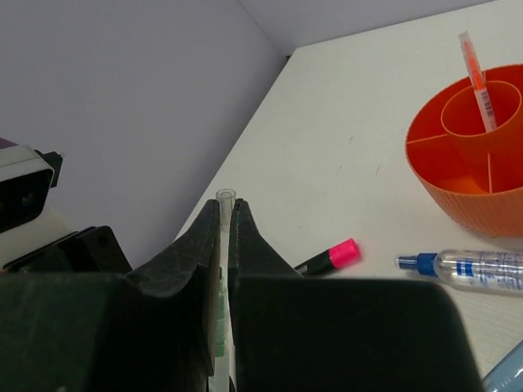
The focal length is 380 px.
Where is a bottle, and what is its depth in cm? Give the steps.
Pixel: (507, 273)
Edges: (468, 289), (469, 250)
Span in pixels = √((469 - 468)² + (289 - 250)²) = 39 px
Real span ≈ 3.5 cm
Depth = focal length × real span / span in pixels = 380 × 3.5 / 39 = 34.1 cm
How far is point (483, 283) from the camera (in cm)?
33.1
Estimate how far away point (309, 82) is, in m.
0.778
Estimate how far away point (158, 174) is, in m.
0.782
